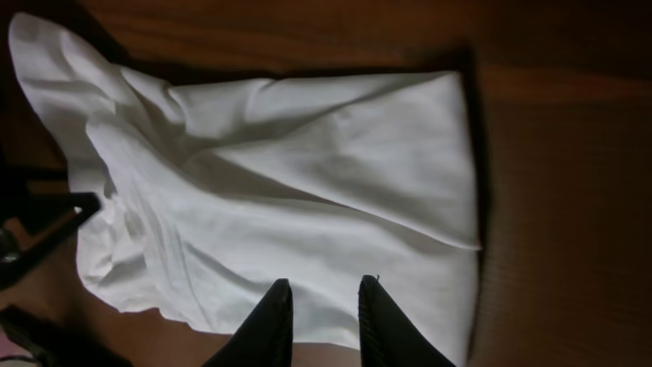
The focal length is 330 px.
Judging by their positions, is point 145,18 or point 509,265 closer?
point 509,265

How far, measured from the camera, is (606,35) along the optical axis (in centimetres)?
13.4

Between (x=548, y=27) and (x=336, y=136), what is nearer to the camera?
(x=548, y=27)

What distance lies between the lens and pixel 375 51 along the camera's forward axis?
0.173 meters

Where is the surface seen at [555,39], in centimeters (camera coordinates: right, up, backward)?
(10.0, 6.1, -14.1)

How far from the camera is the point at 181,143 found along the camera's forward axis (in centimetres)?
22.7

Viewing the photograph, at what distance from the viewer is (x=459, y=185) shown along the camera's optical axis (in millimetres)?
169

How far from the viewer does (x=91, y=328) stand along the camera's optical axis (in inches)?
17.95

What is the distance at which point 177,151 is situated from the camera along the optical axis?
0.748ft

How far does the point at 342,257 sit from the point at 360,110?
0.091m

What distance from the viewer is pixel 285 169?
0.195 metres

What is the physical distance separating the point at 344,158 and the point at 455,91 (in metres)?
0.065

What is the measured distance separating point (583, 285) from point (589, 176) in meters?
0.061

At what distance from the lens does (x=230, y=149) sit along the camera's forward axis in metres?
0.209

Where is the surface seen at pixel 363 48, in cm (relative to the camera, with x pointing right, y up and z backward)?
(2.1, 7.1, -17.4)

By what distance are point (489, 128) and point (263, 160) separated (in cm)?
12.5

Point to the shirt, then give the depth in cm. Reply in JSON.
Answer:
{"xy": [305, 174], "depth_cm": 19.1}

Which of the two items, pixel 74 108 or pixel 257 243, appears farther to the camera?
pixel 74 108
